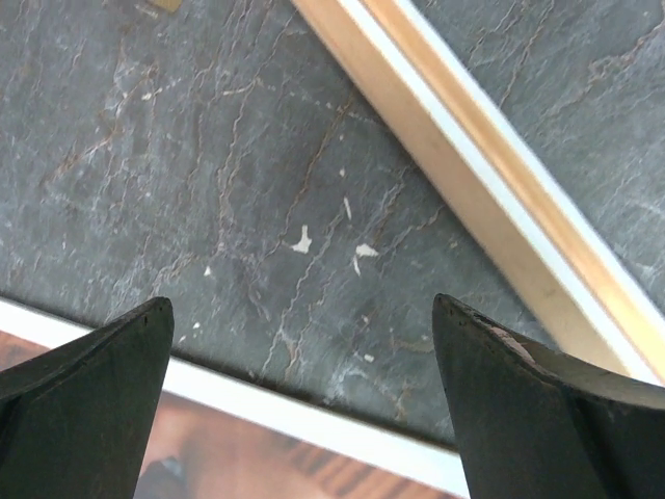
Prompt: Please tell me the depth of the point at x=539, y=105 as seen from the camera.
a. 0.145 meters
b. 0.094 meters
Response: a

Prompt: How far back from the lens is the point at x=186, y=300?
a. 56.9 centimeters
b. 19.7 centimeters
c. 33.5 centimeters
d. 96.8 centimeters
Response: b

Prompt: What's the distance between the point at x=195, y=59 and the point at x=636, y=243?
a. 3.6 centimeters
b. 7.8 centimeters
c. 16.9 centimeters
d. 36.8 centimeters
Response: c

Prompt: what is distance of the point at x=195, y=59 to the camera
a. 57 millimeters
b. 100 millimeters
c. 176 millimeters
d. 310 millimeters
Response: c

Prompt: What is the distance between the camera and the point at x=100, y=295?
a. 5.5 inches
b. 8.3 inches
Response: b

